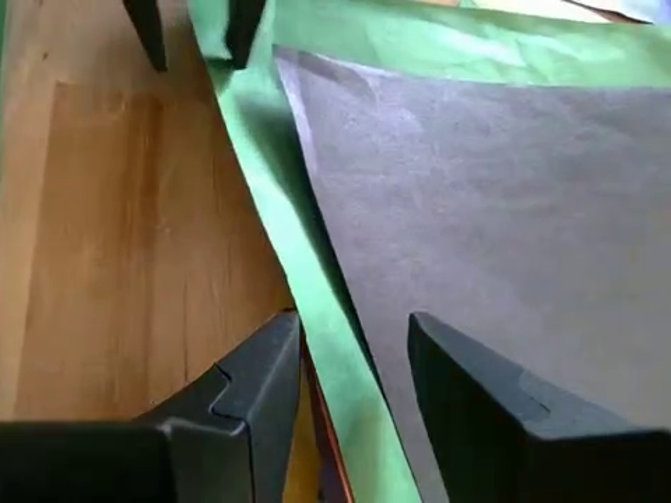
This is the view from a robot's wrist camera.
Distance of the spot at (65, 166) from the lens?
11.9 centimeters
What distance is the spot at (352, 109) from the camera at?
16.3 centimeters
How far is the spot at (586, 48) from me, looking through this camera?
23.9 centimeters
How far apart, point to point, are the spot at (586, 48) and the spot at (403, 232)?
17.0 centimeters
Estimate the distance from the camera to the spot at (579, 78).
22.6 centimeters
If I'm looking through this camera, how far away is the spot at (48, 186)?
11.6 centimeters
